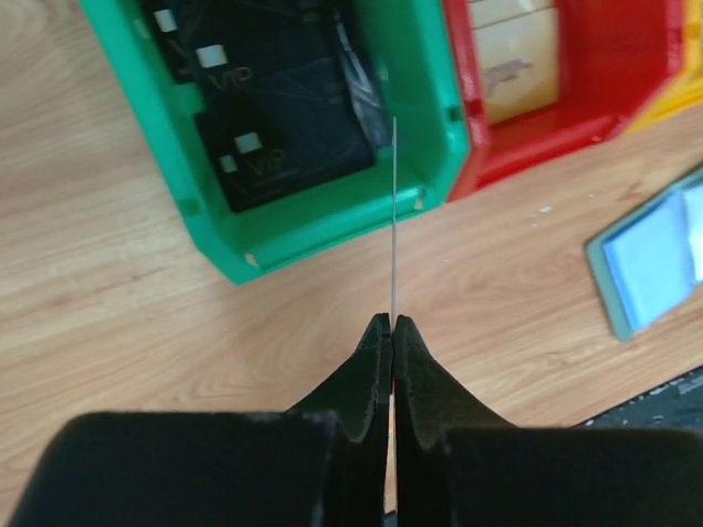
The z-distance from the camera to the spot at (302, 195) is 26 centimetres.
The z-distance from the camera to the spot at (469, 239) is 31 centimetres.
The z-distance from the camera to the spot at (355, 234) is 25 centimetres.
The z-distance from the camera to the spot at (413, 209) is 25 centimetres.
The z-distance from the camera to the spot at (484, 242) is 31 centimetres.
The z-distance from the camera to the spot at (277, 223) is 24 centimetres.
